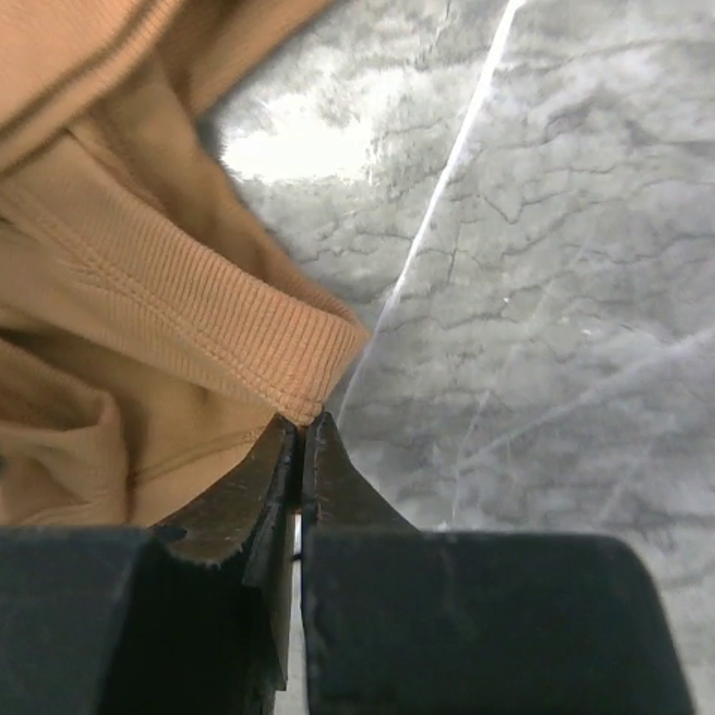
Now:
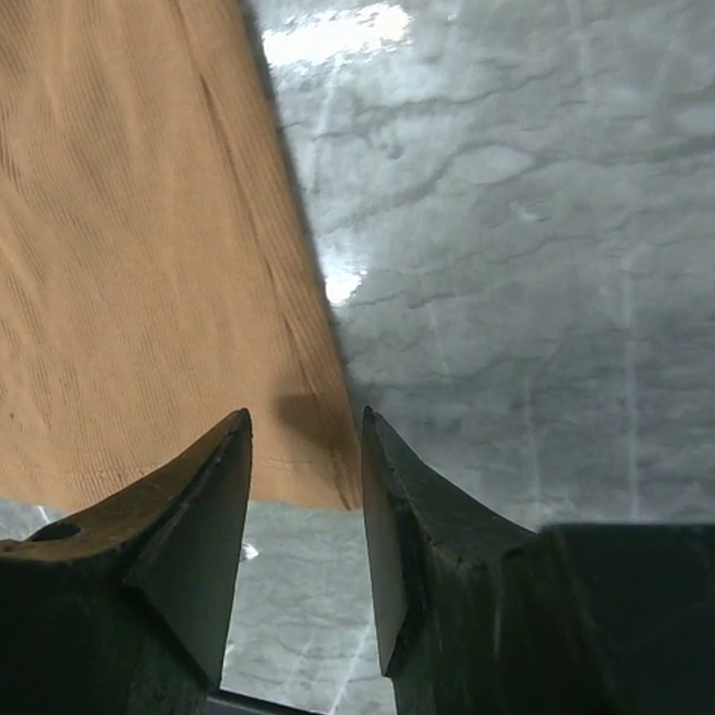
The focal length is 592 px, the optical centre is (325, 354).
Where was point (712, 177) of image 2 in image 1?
out of view
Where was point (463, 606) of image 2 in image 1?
on the gripper
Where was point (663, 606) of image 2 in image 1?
on the gripper
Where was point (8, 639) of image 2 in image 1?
on the gripper
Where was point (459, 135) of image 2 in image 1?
out of view
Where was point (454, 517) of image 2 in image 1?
on the gripper
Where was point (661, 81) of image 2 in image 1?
out of view
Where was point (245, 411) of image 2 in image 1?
on the gripper
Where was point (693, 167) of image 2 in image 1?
out of view
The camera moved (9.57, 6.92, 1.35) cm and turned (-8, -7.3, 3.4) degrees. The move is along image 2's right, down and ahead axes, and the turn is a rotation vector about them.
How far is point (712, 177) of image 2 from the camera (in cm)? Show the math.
Match in image 1: out of view, so can't triangulate
Depth by eye ≈ 11.3 cm
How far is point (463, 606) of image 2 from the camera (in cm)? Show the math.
Match in image 1: it moves with the camera, so can't triangulate
Depth by eye ≈ 4.9 cm
